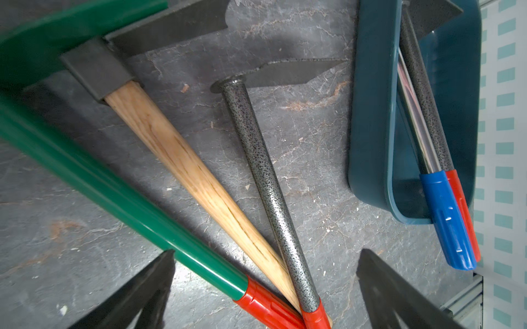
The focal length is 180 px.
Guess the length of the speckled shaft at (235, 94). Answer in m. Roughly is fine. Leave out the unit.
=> 0.23
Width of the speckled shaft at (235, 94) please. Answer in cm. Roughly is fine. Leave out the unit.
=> 2
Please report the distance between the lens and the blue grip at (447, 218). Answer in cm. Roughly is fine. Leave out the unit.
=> 22
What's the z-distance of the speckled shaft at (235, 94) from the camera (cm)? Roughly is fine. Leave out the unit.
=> 15
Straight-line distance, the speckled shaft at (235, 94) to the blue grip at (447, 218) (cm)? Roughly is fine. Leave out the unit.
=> 28
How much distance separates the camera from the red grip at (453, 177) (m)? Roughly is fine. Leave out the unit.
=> 0.24
